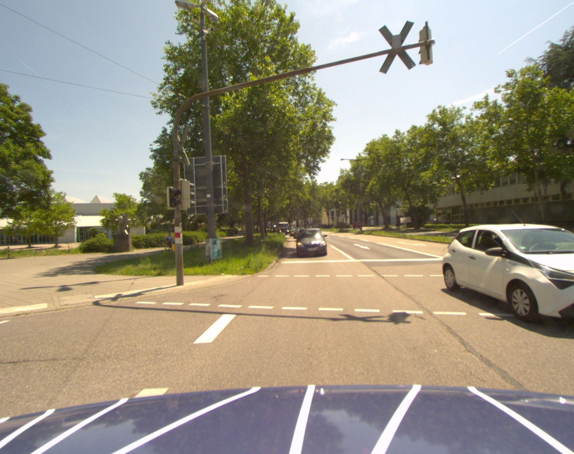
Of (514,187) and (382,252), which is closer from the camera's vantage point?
(382,252)

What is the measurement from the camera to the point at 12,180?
2599cm

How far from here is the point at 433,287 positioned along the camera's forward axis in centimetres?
743

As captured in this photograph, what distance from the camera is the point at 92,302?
8.19 meters

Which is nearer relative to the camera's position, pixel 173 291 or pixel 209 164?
pixel 173 291

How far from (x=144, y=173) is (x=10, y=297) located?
38.0 meters

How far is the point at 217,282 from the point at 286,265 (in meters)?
4.55

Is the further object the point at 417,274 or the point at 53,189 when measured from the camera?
the point at 53,189

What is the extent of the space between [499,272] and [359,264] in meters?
8.21

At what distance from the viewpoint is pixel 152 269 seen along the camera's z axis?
1396cm

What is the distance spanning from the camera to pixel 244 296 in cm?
800

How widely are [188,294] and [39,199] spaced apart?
75.6ft

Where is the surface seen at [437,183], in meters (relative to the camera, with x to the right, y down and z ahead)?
(22.32, -6.36, 44.19)

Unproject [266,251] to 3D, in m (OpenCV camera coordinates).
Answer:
(-1.06, 1.45, 18.29)

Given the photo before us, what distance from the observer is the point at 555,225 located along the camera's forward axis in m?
32.9

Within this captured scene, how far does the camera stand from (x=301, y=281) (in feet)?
32.3

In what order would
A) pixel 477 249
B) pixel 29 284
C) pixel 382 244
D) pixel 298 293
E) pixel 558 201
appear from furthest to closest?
pixel 558 201 → pixel 382 244 → pixel 29 284 → pixel 298 293 → pixel 477 249

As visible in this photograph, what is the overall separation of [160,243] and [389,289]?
27.0 meters

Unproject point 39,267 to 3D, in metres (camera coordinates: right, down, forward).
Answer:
(-13.14, 2.20, 18.01)

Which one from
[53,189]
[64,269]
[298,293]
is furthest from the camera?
[53,189]

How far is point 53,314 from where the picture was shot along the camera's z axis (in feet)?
23.4

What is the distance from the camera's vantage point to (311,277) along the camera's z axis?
1060cm

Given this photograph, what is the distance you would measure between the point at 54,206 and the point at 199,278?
2171cm
